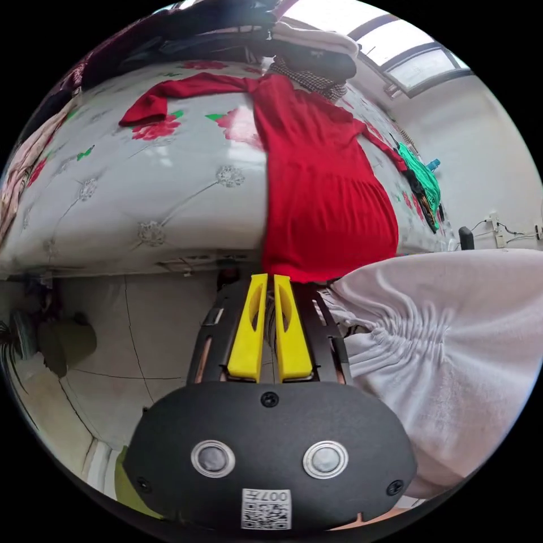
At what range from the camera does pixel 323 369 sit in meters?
0.061

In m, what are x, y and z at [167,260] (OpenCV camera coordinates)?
(-0.190, -0.028, 0.248)

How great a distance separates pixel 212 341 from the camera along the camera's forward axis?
0.070m

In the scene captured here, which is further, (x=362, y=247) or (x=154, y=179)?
(x=362, y=247)

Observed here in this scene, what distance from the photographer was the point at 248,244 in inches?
9.60

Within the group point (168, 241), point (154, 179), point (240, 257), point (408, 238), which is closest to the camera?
point (154, 179)

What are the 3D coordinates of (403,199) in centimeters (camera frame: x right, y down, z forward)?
(49.9, -29.2, 45.0)

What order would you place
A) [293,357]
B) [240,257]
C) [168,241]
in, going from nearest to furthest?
[293,357]
[168,241]
[240,257]

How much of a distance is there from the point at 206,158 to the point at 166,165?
0.192ft

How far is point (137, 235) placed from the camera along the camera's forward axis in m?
0.163

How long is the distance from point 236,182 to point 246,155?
0.060m

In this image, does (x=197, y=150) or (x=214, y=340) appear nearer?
(x=214, y=340)

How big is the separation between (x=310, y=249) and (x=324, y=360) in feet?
0.725

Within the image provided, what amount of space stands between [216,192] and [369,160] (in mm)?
491

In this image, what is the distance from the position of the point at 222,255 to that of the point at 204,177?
0.447ft

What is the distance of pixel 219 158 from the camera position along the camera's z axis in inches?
7.34

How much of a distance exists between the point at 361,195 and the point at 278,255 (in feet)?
0.768

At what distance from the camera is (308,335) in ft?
0.250

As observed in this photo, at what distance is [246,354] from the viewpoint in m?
0.067

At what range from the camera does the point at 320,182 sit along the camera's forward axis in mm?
249

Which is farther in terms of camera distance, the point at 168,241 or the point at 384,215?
the point at 384,215

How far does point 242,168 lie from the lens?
20.0 cm

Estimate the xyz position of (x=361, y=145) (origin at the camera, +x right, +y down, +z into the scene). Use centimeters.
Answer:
(29.5, -43.4, 37.5)
